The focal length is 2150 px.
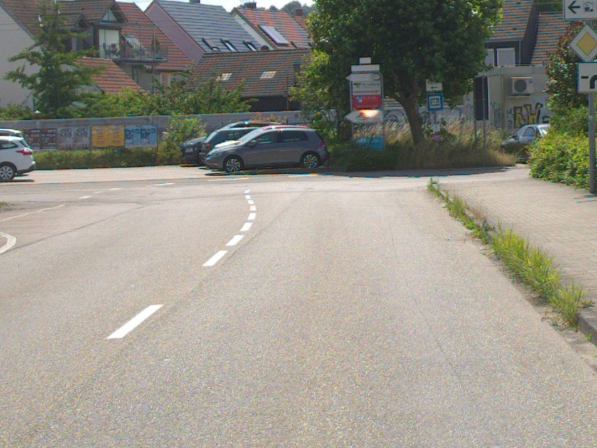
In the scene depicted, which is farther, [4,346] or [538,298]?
[538,298]

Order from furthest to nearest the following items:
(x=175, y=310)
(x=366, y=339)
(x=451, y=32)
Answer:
(x=451, y=32)
(x=175, y=310)
(x=366, y=339)

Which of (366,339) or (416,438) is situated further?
(366,339)

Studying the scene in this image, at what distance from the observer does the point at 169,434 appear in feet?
36.0

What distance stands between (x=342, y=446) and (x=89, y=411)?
1966 mm

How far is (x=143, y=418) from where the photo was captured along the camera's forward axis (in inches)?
458

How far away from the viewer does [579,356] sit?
14.6m

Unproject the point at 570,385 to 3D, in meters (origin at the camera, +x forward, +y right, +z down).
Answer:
(13.02, 1.66, 0.98)

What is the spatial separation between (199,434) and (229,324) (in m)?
6.26

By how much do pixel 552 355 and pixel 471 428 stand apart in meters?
3.65

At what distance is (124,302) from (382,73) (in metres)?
55.2

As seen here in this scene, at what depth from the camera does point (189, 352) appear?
15.1 metres

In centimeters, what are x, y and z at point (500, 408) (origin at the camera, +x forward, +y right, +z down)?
(1206, 113, 103)

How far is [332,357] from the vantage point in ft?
47.9

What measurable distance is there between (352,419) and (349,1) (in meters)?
65.3

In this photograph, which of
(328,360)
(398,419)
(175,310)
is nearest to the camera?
(398,419)

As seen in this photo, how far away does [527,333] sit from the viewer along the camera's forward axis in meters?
16.4

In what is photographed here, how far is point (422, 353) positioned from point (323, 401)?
2932mm

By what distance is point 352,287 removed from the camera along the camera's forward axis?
69.6ft

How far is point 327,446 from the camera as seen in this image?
1046 centimetres

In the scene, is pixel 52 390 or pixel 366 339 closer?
pixel 52 390

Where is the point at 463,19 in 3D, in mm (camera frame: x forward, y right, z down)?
(73742, 5677, -6999)

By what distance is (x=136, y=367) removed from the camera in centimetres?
1417
